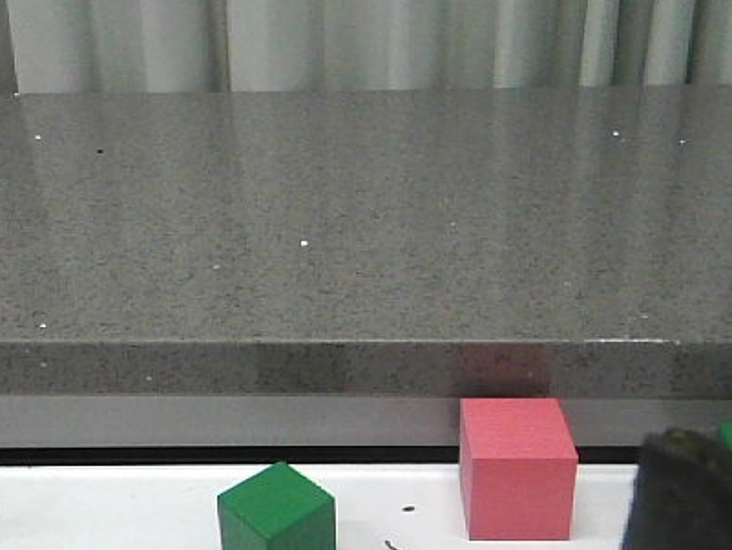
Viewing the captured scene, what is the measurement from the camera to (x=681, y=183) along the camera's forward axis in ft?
2.664

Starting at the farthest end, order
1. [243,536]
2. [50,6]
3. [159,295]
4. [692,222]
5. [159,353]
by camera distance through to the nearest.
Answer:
[50,6] > [692,222] > [159,295] > [159,353] > [243,536]

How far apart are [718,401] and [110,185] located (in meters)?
0.545

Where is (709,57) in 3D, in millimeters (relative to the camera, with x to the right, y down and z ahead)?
(427, -271, 1142)

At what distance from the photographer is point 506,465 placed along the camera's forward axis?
1.672 feet

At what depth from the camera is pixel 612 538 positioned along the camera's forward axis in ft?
1.764

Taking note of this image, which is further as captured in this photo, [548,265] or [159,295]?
[548,265]

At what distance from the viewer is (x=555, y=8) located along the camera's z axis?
112.0 centimetres

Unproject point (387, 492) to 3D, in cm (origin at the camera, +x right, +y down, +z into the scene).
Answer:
(1.4, 13.9, 57.4)

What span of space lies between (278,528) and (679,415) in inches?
10.71

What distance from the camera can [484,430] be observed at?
1.745 ft

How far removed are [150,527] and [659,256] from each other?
0.406 meters

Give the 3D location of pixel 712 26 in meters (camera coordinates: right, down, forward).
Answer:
(0.424, -0.305, 1.124)

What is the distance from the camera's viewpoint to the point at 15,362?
57.0 cm

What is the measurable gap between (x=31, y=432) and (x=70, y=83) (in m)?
0.666

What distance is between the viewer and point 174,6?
3.592 feet

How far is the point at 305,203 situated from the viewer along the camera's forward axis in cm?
78.0

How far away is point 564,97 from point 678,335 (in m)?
0.579

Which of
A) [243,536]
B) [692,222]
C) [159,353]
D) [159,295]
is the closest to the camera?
[243,536]

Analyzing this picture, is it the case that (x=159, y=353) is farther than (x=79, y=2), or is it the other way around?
(x=79, y=2)

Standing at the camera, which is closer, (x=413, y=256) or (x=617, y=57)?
(x=413, y=256)

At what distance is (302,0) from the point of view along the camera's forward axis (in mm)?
1104

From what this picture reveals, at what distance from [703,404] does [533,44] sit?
65.6 cm
